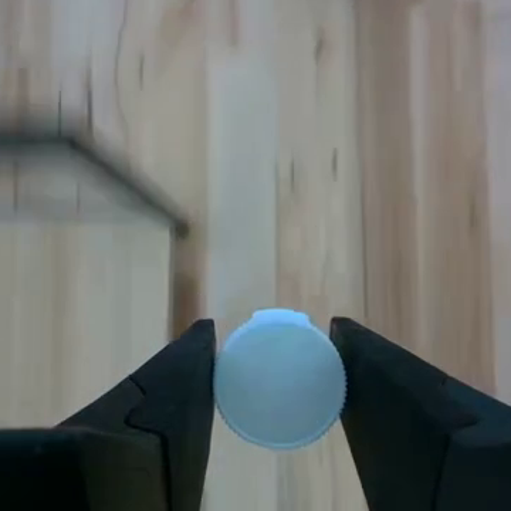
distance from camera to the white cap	9.1 centimeters
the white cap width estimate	2.6 centimeters
